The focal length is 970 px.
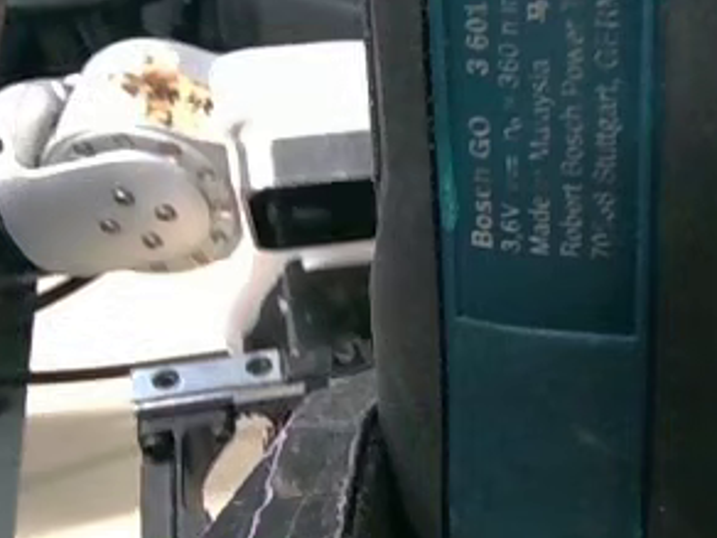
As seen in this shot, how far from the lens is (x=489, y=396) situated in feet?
0.213

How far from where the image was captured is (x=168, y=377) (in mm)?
205

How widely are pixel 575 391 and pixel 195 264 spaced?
0.243 metres

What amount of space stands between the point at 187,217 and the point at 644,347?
0.756 feet

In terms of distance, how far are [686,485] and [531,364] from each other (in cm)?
1.4

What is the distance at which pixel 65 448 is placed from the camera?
37.1cm

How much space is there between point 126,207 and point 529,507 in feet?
0.750

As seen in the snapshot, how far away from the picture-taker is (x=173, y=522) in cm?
19.7

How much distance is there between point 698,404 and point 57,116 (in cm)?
25.5

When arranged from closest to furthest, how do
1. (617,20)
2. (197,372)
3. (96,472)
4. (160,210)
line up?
(617,20) < (197,372) < (160,210) < (96,472)

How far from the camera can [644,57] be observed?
5.7cm

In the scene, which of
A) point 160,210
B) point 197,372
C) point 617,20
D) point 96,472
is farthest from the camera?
point 96,472

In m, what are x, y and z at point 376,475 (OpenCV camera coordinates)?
(0.002, 0.016, 0.073)

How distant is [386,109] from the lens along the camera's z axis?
65mm

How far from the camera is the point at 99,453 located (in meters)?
0.367

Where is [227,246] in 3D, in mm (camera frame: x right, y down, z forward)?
(-37, -6, 292)

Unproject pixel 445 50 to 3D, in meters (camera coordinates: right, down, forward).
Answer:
(0.006, -0.014, 0.061)

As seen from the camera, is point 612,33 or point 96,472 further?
point 96,472

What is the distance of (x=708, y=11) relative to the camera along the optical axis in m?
0.056

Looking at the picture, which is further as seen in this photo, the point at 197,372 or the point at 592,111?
the point at 197,372

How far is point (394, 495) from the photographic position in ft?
0.251

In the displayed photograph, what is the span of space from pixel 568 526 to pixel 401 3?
0.037 meters

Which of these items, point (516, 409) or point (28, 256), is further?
point (28, 256)
